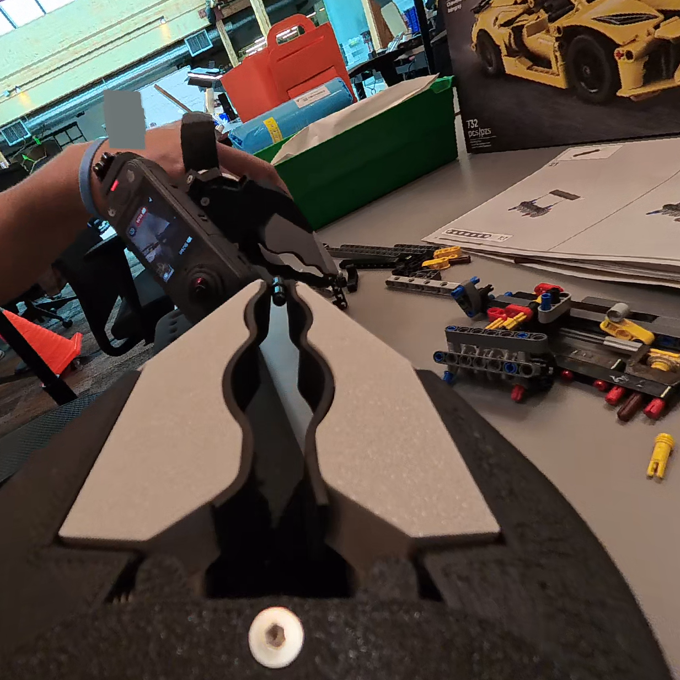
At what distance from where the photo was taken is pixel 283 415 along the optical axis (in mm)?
282

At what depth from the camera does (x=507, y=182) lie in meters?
0.50

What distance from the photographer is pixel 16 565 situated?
55 mm

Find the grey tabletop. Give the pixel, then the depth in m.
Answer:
(637, 536), 0.180 m

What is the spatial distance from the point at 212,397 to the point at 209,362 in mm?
12

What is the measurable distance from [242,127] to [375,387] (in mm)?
1322

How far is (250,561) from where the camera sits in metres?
0.19

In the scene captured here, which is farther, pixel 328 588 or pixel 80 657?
pixel 328 588

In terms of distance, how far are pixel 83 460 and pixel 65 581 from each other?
0.80 inches

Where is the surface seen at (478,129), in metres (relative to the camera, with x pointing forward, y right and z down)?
(0.600, 0.172, -0.275)

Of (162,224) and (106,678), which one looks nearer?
(106,678)

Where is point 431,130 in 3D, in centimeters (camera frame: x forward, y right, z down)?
(60.1, 11.4, -27.7)

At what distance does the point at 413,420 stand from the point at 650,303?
25.6cm

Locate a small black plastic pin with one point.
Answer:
[277, 289]

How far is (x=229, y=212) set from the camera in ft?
0.90

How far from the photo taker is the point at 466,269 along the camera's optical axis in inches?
15.17

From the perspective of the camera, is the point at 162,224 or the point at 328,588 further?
the point at 162,224

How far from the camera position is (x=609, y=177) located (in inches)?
16.39

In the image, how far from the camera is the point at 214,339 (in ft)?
0.34
